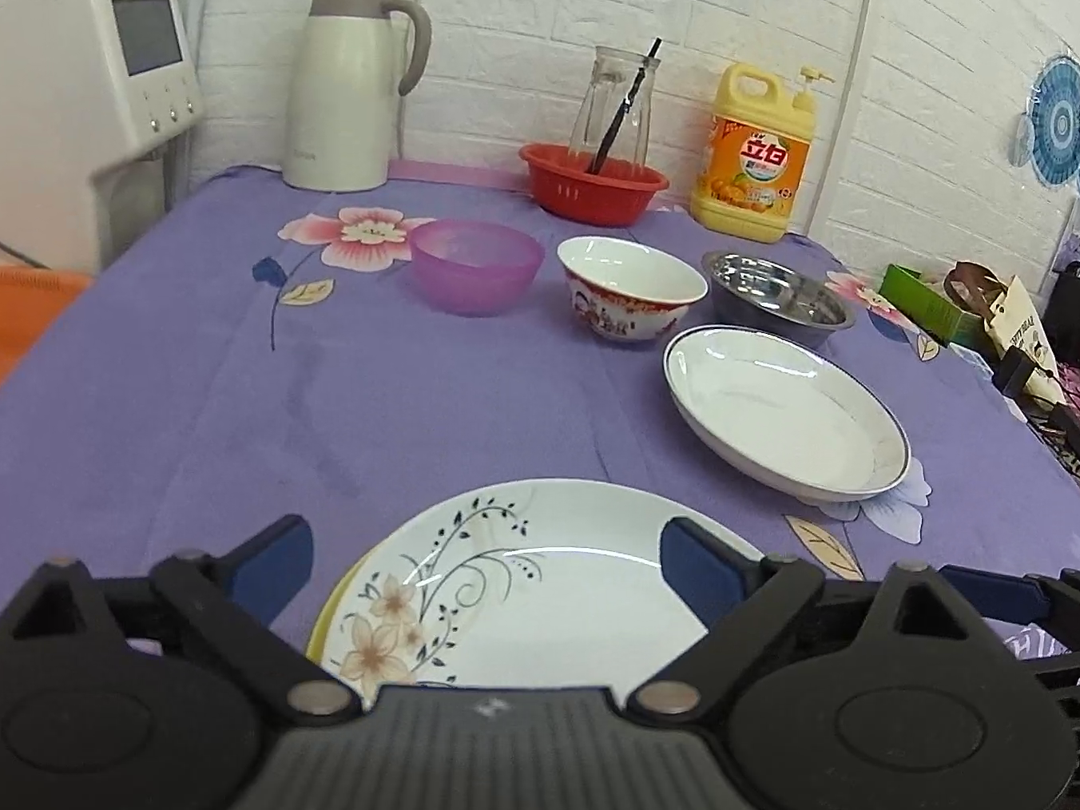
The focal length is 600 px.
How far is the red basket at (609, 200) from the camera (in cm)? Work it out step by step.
Real size ≈ 14.3 cm
Edges: (529, 173), (649, 203)
Apparent size = √((649 - 529)² + (203 - 173)²) = 124 px
Distance from the camera = focal length × real size / apparent size = 600 × 14.3 / 124 = 69.2 cm
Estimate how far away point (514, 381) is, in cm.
36.2
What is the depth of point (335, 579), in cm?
22.1
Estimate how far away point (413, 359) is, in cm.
36.3
